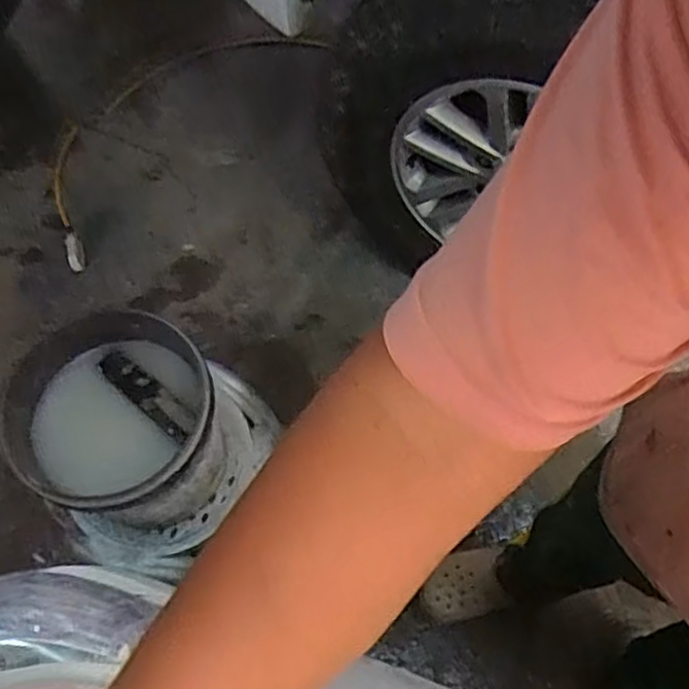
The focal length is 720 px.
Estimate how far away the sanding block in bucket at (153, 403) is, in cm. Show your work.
Opposite edges: (104, 356), (191, 434)
Actual span ≈ 14.2 cm
Span in the image = √((191 - 104)² + (434 - 356)²) = 117 px
Distance = focal length · actual span / span in the image = 720 · 14.2 / 117 = 87.4 cm
